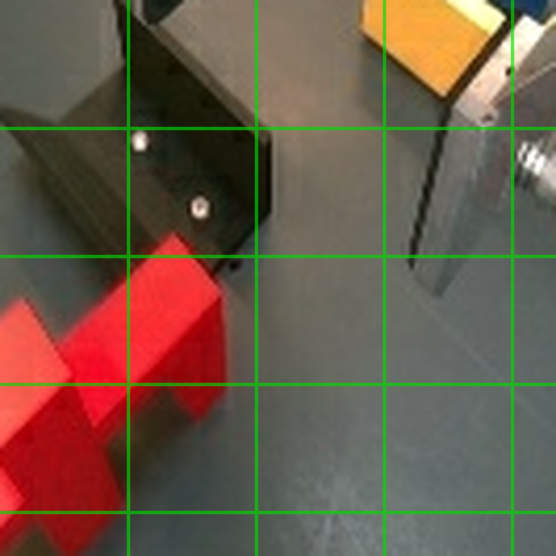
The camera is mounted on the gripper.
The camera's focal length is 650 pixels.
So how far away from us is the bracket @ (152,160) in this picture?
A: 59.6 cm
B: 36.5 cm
B
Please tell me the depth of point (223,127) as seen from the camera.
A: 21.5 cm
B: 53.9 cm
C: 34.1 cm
C
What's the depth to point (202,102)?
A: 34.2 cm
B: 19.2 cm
A
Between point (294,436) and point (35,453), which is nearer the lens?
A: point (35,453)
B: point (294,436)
A
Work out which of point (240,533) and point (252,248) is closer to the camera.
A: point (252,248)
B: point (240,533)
B
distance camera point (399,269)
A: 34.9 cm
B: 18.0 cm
A
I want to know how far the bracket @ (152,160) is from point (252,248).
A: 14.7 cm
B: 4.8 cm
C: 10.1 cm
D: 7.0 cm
D
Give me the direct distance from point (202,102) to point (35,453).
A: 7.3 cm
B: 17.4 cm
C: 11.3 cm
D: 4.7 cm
B
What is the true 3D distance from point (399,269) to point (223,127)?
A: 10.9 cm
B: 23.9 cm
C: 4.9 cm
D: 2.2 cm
A
